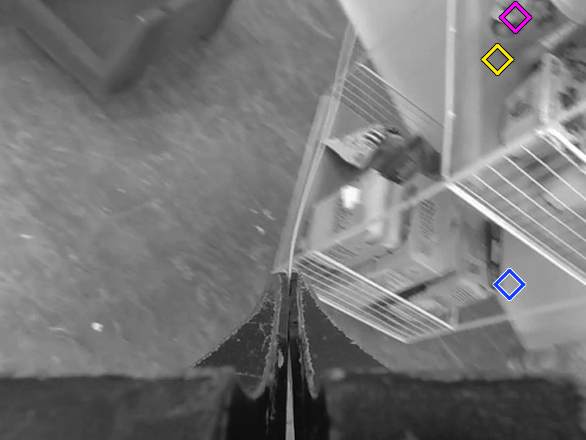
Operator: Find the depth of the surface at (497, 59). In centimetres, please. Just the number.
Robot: 43.9
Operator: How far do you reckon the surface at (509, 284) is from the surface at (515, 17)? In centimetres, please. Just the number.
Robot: 43.2
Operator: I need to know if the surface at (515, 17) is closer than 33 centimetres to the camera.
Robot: no
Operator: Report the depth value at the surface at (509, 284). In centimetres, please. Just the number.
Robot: 71.9
